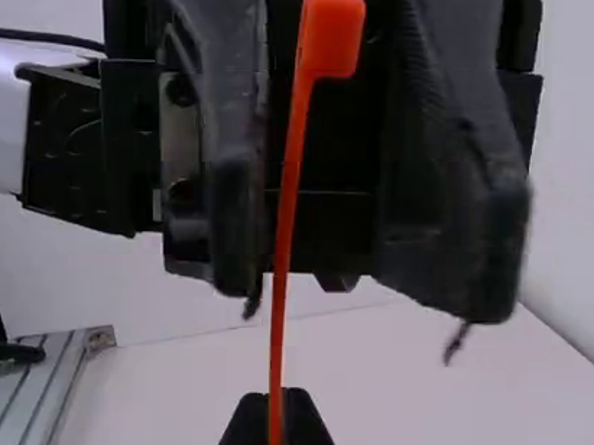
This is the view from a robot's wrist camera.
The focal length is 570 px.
* **the spot at 191,421 z-depth:** 67.8 centimeters
* **line length the spot at 179,403 to the spot at 99,16:** 50.7 centimeters
* **lens-to-spot at 560,184 distance:** 77.2 centimeters
* **depth order the spot at 64,252 vs the spot at 84,426 - farther:** the spot at 64,252
* **the spot at 99,16 z-depth:** 71.9 centimeters
* **measured depth of the spot at 554,83:** 75.7 centimeters
